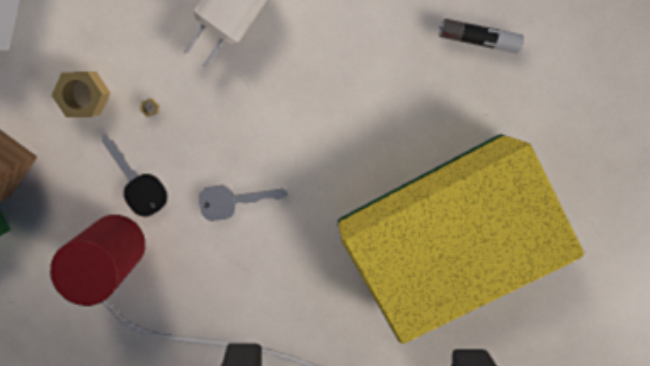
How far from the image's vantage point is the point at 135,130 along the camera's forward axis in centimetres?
29.3

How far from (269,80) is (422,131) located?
0.309ft

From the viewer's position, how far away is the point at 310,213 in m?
0.31

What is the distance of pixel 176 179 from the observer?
11.86 inches

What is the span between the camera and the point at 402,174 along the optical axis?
1.008 ft

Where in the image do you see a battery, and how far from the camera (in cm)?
[480,36], 28.2 cm

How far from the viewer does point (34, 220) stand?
0.30 meters

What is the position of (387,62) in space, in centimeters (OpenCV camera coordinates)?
(3.5, -6.9, 29.2)

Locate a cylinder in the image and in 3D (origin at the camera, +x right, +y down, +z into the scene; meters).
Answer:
[97, 259], at (-0.119, 0.040, 0.258)

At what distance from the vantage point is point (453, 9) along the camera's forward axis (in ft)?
0.94

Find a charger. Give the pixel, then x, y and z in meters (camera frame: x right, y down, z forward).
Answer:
(230, 4), at (-0.049, -0.092, 0.255)

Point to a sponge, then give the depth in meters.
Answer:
(460,237), 0.279 meters

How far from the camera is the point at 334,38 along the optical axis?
0.29 meters

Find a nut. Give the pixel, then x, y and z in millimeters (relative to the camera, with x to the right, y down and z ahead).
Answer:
(145, 111), at (-105, -42, 288)

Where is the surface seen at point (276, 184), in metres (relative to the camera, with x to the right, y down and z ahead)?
(-0.030, 0.001, 0.305)

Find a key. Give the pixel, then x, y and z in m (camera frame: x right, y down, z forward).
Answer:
(227,201), at (-0.059, 0.011, 0.302)

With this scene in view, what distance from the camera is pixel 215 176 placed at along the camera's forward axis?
0.30 metres
